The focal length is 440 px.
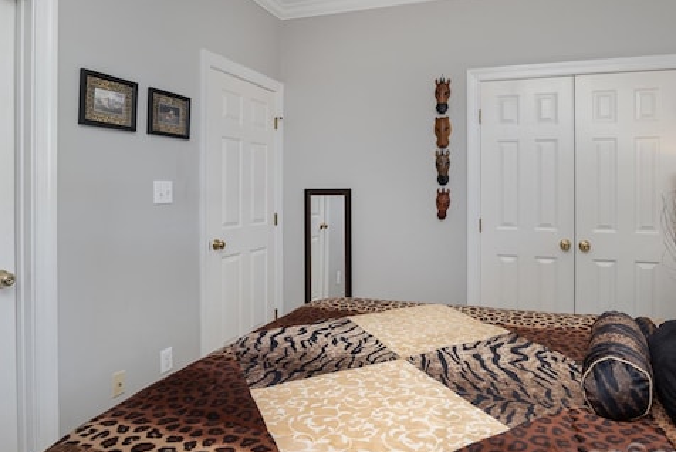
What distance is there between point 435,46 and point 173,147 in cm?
191

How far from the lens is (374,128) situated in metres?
3.29

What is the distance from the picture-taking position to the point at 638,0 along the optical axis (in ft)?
8.34

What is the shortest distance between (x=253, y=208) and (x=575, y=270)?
2.28 meters

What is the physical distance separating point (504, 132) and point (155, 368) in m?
2.58

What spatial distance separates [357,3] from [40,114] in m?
2.26

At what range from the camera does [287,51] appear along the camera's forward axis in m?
3.52

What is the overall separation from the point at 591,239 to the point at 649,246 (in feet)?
1.13

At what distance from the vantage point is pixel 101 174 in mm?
2133

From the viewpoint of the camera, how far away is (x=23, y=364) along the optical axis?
1945mm

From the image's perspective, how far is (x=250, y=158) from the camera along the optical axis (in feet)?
10.5

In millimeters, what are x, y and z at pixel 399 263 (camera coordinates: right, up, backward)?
(472, -279, -3298)

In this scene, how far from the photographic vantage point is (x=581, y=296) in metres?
2.83

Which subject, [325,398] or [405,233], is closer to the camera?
[325,398]

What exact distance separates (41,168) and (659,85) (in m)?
3.37

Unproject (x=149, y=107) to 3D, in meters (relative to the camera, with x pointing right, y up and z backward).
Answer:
(-0.97, 0.62, -2.35)

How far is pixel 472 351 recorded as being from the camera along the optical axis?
1.37 m

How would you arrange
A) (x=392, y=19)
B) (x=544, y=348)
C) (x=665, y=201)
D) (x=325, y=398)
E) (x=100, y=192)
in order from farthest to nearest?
1. (x=392, y=19)
2. (x=665, y=201)
3. (x=100, y=192)
4. (x=544, y=348)
5. (x=325, y=398)

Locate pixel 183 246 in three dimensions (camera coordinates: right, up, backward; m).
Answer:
(-0.87, -0.11, -2.64)

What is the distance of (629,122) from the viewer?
2635 millimetres

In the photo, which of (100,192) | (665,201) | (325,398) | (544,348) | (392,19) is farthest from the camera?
(392,19)

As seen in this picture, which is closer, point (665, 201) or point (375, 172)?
point (665, 201)
